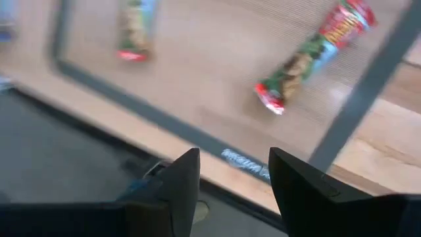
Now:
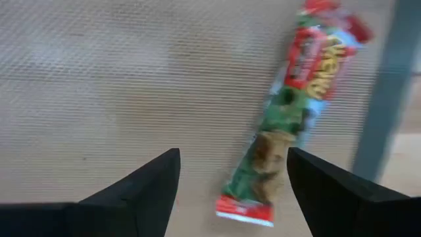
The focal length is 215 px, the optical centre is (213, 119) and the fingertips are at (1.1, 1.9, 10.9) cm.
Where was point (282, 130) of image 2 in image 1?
[306, 54]
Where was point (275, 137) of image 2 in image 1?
[301, 56]
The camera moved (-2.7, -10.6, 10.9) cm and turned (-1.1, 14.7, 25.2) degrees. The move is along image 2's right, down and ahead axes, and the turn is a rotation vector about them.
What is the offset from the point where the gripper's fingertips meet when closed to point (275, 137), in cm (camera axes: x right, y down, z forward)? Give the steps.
Match in image 1: (301, 56)
Lens distortion: small
Corrected for the turn = (301, 56) rotated by (1.1, -14.7, -25.2) degrees = (210, 36)
Shift in y = 36 - 137 = -101 px
Pixels from centre = 36 - 119 = -83 px
Depth = (focal length * move down - pixels from centre * move ahead) / shift = (215 * (-10.6) - (-83) * 10.9) / (-101) = (-2279 - (-904.7)) / (-101) = -1374.3 / (-101) = 13.6 cm
Right of the camera = (x - centre x) * depth / focal length = (275 - 213) * 13.6 / 215 = 3.9 cm
Down from the camera = (y - centre y) * depth / focal length = (137 - 119) * 13.6 / 215 = 1.1 cm
Offset = (right, down, depth) - fingertips = (3.9, 1.1, 13.6) - (1.1, 1.9, 10.9) = (2.8, -0.8, 2.7) cm
Between the fingers? no
